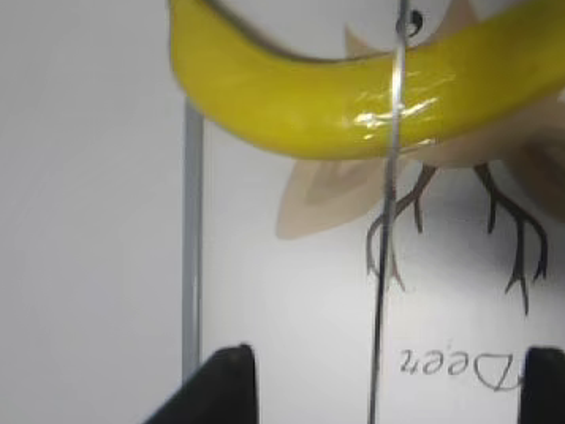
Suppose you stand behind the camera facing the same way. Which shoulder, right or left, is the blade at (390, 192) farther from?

left

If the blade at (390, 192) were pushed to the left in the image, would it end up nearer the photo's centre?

yes

